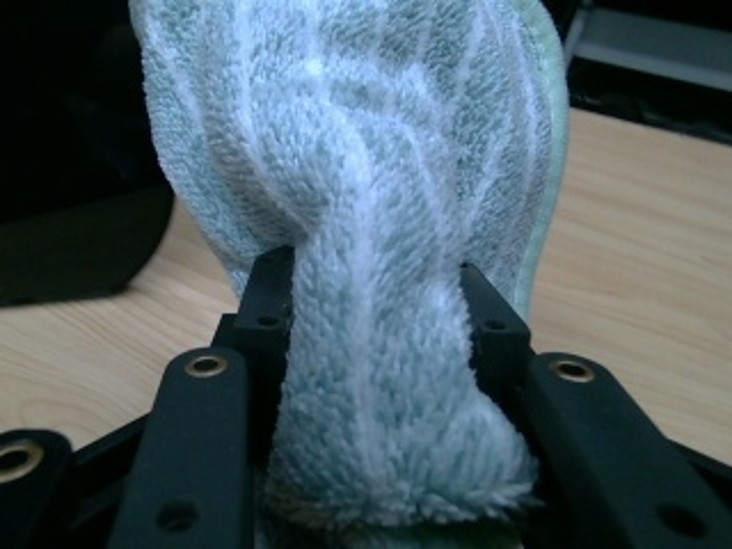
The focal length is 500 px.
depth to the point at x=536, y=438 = 72 millimetres
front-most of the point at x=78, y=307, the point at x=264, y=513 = The point at x=264, y=513
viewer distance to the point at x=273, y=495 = 71 millimetres
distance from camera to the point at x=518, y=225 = 117 millimetres
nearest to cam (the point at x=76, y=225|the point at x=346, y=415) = The point at x=346, y=415
